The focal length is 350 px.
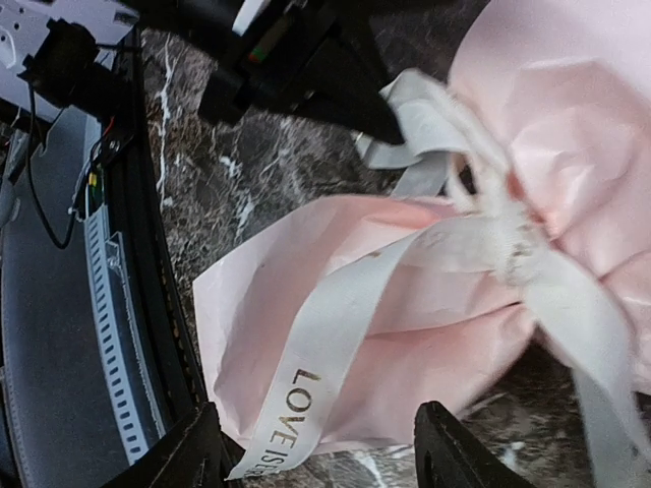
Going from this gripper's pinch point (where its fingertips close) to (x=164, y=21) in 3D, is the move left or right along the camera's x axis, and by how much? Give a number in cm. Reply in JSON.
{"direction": "left", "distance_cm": 7.1}

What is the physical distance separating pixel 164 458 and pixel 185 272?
0.21 meters

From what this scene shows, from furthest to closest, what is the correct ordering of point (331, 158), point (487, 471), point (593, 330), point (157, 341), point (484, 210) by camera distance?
point (157, 341), point (331, 158), point (484, 210), point (593, 330), point (487, 471)

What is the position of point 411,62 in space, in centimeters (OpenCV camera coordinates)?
(6.8, -13.0, 22.0)

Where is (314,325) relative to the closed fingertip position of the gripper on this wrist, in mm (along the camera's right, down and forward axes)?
(-1, -24, 23)

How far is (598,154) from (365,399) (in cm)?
12.6

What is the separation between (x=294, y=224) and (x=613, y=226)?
117 millimetres

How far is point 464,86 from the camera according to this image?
12.9 cm

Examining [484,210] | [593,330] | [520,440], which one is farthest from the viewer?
[520,440]

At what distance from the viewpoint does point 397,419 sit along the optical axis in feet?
0.41

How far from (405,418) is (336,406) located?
1.13 inches

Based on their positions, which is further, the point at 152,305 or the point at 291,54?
the point at 152,305

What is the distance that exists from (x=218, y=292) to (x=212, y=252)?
14.3cm

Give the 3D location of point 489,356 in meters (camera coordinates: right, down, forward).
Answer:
(0.067, 0.043, 0.119)

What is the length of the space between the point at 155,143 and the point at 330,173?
209mm

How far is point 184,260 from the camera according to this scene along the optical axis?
265 mm

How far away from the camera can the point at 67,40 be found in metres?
0.26

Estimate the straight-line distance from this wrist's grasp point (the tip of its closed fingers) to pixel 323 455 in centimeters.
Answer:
11.7

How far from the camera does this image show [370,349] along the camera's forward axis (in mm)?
126

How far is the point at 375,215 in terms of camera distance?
13.5cm

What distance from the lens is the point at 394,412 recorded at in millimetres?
125

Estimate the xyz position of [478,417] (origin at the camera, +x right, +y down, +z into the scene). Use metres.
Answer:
(0.085, 0.091, 0.154)

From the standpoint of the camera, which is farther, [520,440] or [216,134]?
[216,134]

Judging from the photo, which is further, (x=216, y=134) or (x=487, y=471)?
(x=216, y=134)

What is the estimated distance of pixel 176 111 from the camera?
0.32m

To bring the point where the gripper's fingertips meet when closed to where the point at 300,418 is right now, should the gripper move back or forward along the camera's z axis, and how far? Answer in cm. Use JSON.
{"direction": "forward", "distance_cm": 2.6}

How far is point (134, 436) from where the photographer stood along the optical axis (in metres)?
0.25
